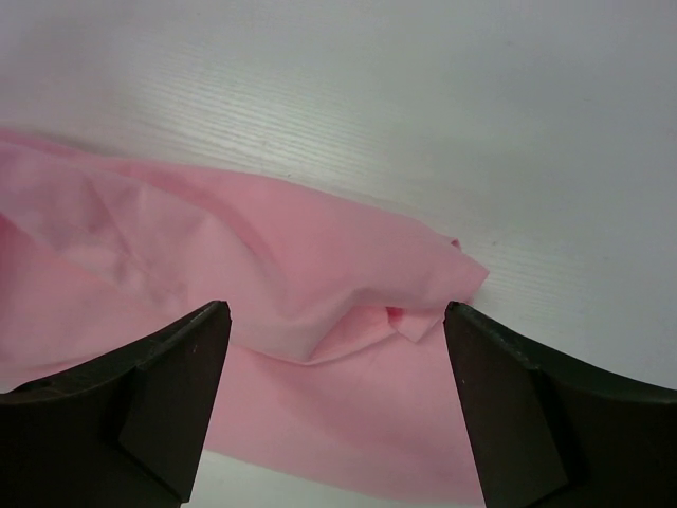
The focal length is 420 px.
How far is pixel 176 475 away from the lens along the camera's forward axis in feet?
0.34

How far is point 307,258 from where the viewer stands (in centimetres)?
25.5

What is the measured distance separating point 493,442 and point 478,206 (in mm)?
206

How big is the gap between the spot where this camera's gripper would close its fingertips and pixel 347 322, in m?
0.14

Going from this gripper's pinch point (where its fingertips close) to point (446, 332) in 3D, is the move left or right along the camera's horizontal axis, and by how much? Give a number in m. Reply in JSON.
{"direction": "right", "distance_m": 0.040}

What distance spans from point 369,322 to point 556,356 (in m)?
0.19

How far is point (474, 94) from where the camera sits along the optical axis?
287mm

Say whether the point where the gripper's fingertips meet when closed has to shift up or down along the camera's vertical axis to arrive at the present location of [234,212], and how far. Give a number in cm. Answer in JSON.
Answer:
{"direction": "up", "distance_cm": 4.7}

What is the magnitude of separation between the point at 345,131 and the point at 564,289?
18.3cm

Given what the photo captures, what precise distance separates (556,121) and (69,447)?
0.32 m

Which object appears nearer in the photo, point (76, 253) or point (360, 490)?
point (76, 253)

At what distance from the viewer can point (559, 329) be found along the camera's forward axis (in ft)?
0.91

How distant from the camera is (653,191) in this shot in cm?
27.9

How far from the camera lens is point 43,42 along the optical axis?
0.996ft

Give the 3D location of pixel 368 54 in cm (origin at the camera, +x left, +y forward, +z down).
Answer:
(-2.4, 29.2, -13.9)

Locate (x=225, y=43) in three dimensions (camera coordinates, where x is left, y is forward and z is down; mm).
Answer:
(78, 297, -150)

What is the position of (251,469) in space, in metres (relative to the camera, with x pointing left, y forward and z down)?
(0.057, 0.282, 0.148)

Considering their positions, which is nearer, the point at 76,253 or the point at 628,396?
the point at 628,396

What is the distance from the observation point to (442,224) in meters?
0.28

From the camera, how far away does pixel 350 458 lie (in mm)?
280

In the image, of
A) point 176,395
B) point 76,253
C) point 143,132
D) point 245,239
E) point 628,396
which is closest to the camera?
point 628,396

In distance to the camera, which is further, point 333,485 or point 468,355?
point 333,485

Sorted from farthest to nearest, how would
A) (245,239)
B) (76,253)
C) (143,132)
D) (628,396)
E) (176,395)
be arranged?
(143,132) → (245,239) → (76,253) → (176,395) → (628,396)

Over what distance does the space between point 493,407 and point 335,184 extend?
210 mm

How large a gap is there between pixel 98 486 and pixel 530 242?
10.86 inches

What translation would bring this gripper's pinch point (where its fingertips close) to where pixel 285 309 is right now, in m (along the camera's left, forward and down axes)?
(0.029, 0.094, 0.013)

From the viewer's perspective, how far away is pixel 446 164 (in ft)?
0.94
